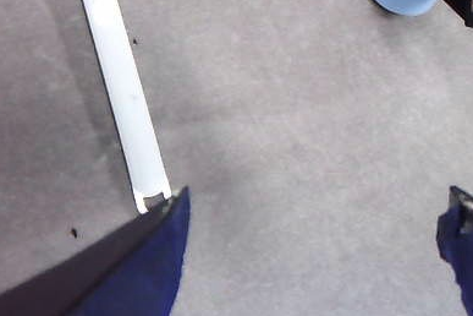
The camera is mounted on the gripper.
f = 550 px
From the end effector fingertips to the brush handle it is 23.2 centimetres.
